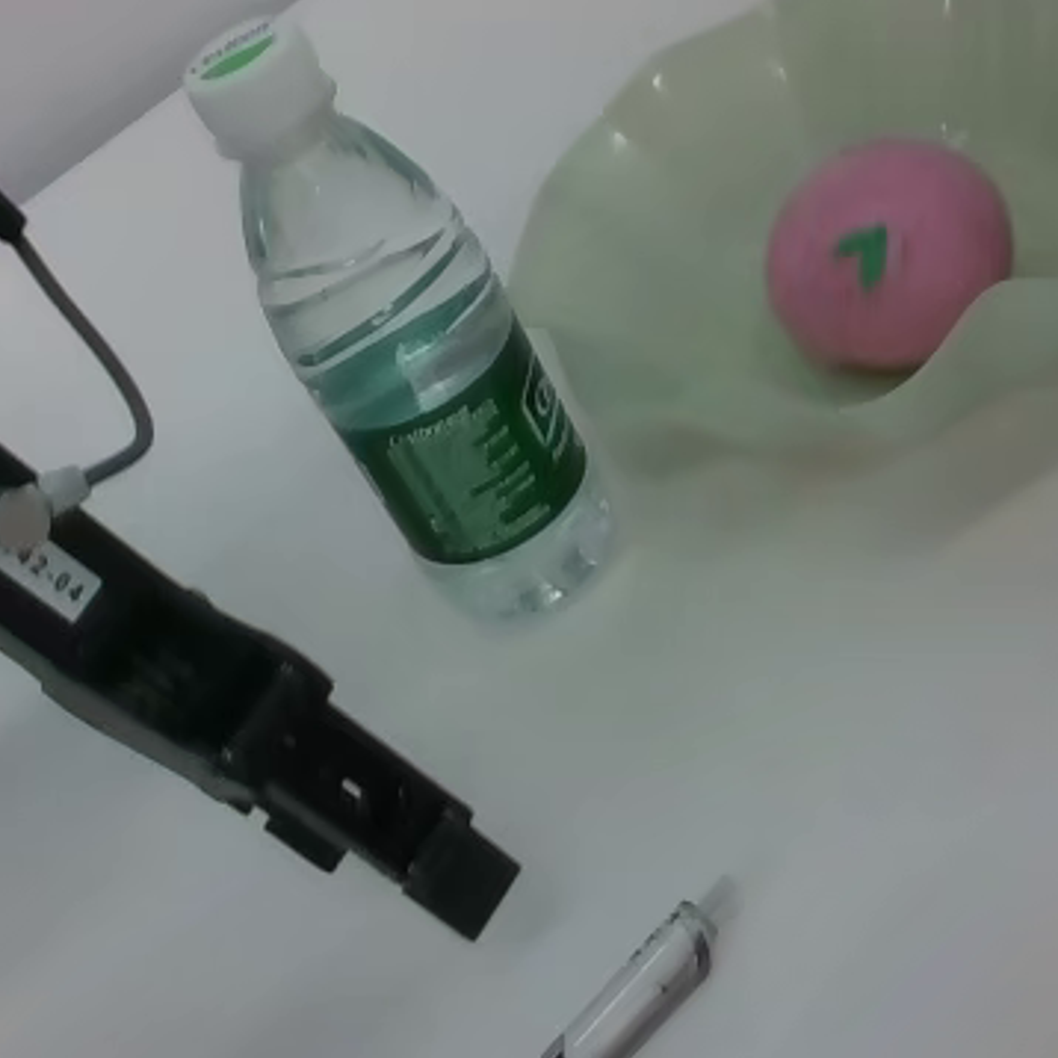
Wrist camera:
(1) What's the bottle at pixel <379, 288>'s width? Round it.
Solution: Maybe 6 cm.
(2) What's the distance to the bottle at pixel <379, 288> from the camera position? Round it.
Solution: Maybe 45 cm.
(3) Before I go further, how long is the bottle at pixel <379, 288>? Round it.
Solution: Around 18 cm, longest side.
